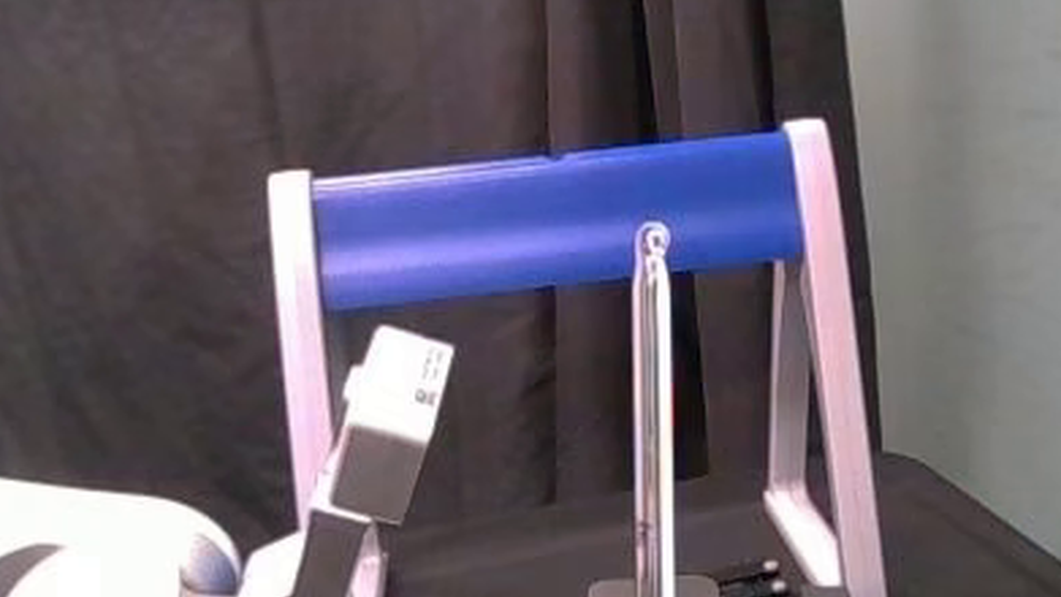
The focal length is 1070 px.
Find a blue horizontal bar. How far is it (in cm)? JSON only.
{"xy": [514, 223], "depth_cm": 56.6}
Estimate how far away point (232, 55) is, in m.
1.24
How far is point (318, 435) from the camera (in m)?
0.54
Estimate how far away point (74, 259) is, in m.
1.32
